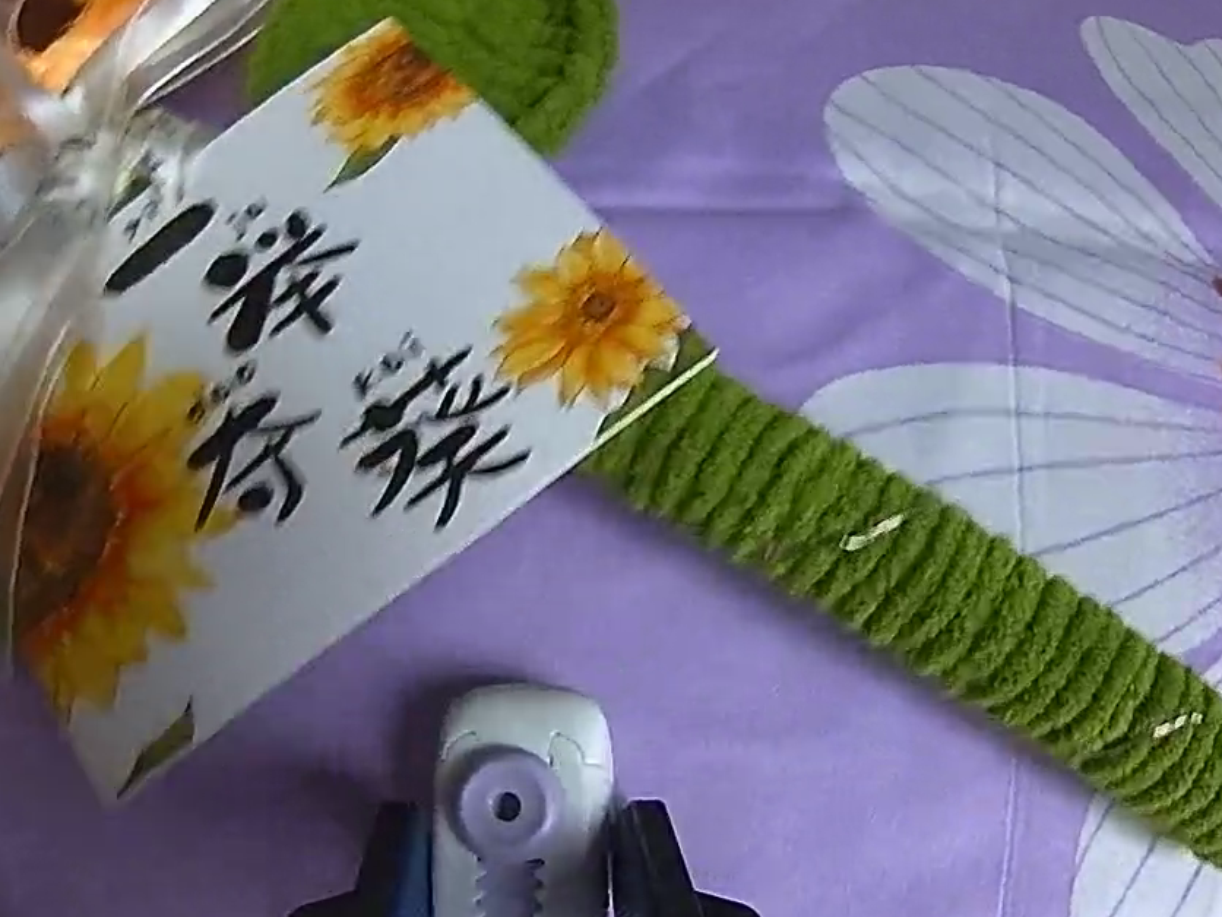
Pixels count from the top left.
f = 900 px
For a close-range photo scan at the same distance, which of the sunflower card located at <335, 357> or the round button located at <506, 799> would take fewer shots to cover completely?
the round button

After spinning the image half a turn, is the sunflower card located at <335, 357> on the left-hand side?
no

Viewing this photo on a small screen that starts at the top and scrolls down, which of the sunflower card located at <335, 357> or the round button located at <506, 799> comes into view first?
the sunflower card

